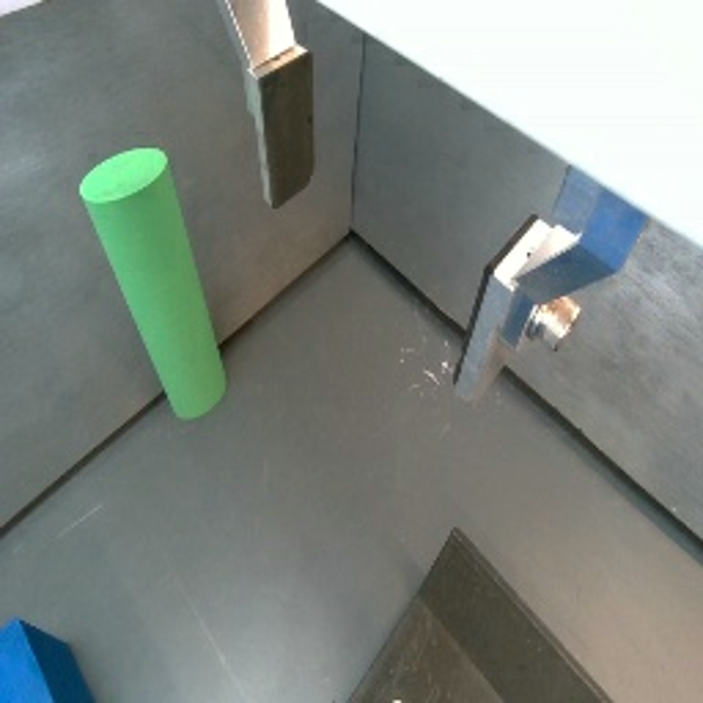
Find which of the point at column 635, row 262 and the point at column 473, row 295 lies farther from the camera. The point at column 473, row 295.
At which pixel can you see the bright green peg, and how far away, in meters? column 152, row 289, 0.245 meters
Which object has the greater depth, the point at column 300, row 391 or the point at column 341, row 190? The point at column 341, row 190.
